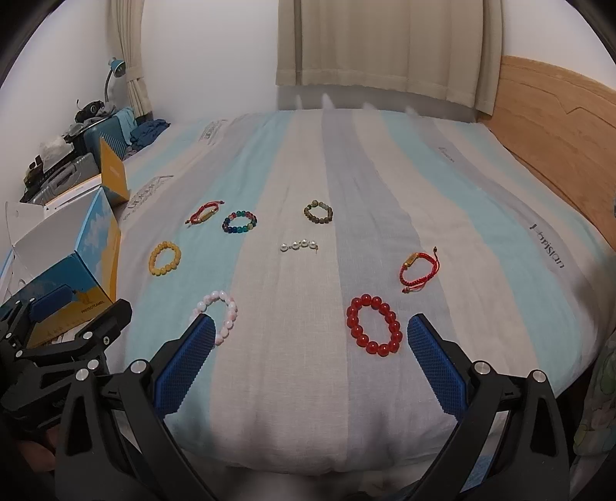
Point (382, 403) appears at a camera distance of 197 mm.
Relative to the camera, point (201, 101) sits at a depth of 1039 mm.
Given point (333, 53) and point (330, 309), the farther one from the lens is point (333, 53).
